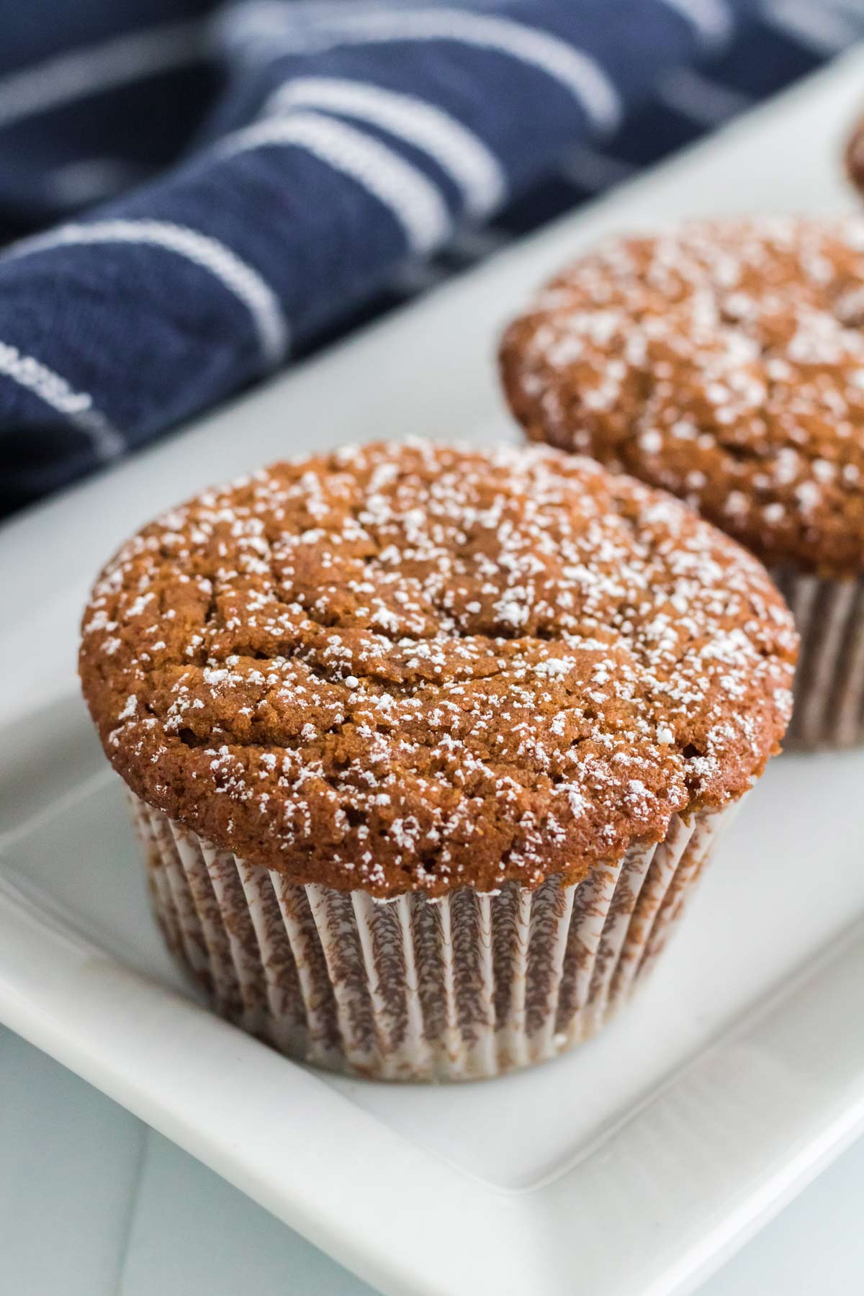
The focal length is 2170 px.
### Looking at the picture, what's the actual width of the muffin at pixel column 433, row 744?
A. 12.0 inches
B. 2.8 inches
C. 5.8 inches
B. 2.8 inches

